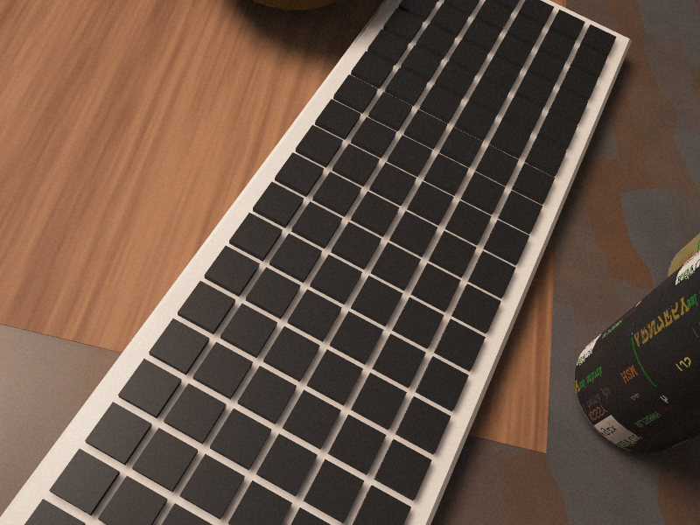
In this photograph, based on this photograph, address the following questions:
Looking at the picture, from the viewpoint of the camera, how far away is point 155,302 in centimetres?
29.7

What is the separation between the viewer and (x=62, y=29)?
1.175 feet

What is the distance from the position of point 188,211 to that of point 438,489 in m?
0.158

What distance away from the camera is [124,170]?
325 millimetres

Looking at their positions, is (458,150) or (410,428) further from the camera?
(458,150)

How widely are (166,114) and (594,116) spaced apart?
21.5 centimetres

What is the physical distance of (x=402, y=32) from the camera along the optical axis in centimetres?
37.4

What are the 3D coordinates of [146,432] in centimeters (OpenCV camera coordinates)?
(-7.2, 6.0, 25.6)

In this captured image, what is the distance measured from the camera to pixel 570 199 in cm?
36.1

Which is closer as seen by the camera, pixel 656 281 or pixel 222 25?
pixel 656 281

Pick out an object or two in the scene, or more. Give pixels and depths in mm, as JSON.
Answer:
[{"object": "keyboard", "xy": [349, 286], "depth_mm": 296}]

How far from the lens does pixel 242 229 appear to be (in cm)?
30.1

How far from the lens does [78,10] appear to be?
1.199ft

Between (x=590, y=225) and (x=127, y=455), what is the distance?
0.779 feet

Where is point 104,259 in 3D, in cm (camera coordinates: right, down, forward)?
(-10.2, -0.1, 30.2)

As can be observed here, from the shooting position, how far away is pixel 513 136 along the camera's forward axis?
0.352 metres

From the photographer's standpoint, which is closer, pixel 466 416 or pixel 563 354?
pixel 466 416

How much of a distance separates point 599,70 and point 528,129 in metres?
0.064
